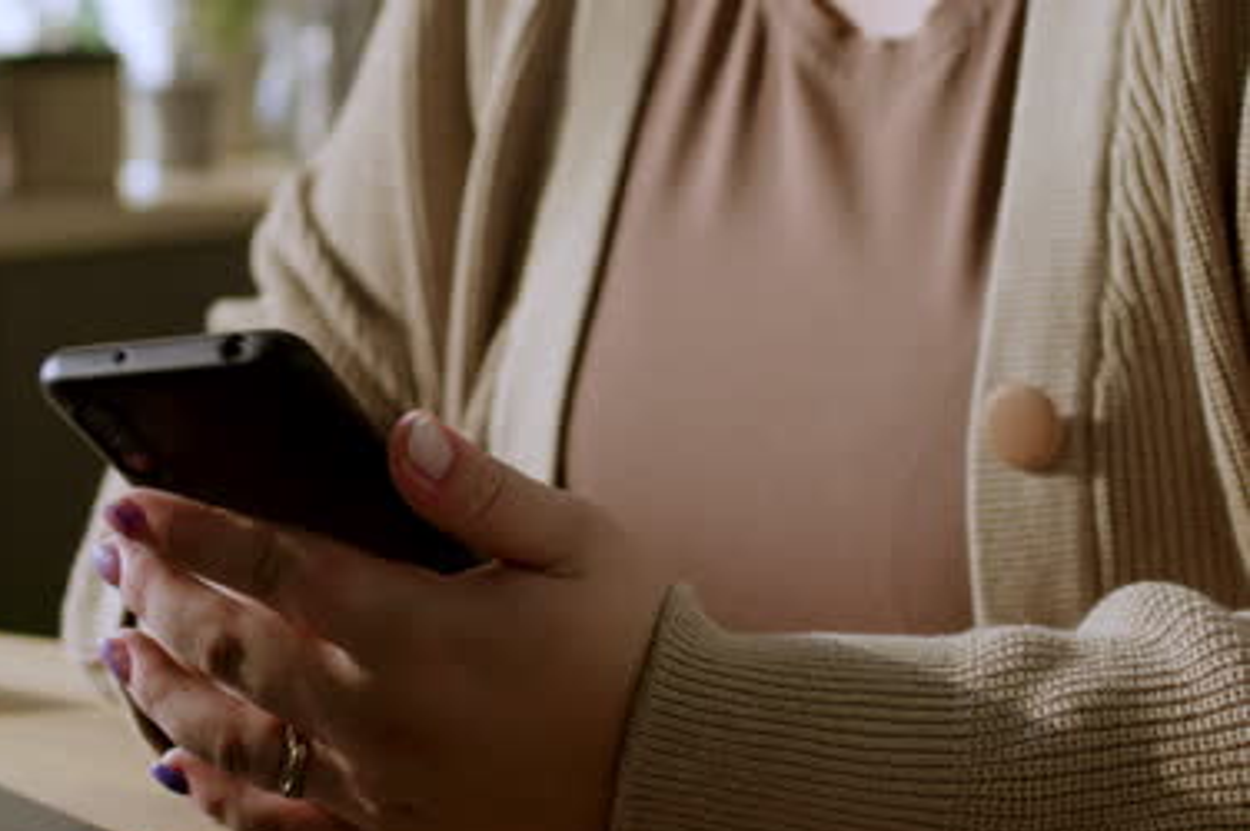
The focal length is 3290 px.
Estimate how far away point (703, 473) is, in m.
1.16
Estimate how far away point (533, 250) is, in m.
1.25
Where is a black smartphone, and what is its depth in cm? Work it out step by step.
Location: (247, 437)
Endpoints: (54, 354), (477, 560)
Size in the image = √((477 − 54)² + (560 − 354)²) = 470 px
Actual size ≈ 12.5 cm
Depth = focal length × actual size / size in the image = 3290 × 12.5 / 470 = 87.5 cm
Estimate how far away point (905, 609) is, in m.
1.12
